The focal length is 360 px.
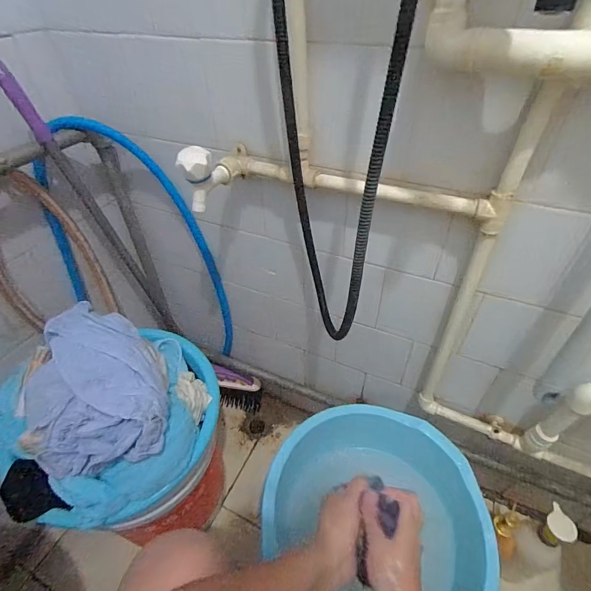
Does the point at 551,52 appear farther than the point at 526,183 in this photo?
No

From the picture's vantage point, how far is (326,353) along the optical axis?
2.679 ft

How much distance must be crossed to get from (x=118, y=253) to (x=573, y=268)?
816 mm

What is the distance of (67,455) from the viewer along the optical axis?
0.478 meters

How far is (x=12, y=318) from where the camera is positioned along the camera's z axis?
651 mm

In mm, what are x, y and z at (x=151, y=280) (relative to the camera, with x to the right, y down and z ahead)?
(-351, -36, 868)

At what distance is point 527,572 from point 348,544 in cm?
54.1

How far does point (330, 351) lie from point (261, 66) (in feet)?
1.838

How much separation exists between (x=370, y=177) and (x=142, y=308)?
69.0cm

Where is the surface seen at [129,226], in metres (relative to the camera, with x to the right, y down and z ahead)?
(-0.361, -0.151, 0.778)

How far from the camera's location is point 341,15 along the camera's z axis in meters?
0.396

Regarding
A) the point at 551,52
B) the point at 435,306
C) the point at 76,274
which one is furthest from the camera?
the point at 76,274

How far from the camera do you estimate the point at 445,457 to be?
0.608m

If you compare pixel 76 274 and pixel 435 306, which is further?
pixel 76 274

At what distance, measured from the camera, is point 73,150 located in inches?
23.82

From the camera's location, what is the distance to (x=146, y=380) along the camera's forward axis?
1.699ft

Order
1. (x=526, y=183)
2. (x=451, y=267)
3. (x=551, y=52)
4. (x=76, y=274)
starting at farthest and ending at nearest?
(x=76, y=274) → (x=451, y=267) → (x=526, y=183) → (x=551, y=52)

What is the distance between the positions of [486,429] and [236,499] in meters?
0.627

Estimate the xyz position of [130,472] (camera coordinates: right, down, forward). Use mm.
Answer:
(-229, 245, 495)

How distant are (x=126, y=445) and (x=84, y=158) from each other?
491 mm

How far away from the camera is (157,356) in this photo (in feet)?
2.079

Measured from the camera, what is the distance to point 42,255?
662mm

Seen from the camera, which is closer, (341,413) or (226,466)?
(341,413)
